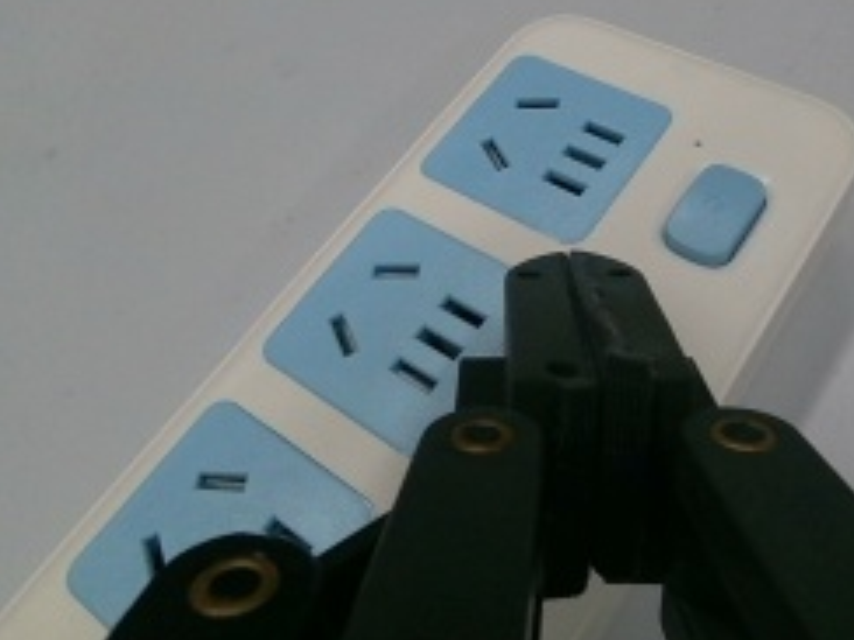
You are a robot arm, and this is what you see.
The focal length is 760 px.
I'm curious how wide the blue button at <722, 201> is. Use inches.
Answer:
roughly 0.5 in
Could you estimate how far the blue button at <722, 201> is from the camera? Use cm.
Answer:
roughly 12.3 cm
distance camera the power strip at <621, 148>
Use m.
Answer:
roughly 0.133 m
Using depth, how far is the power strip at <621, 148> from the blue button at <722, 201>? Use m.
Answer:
roughly 0.021 m
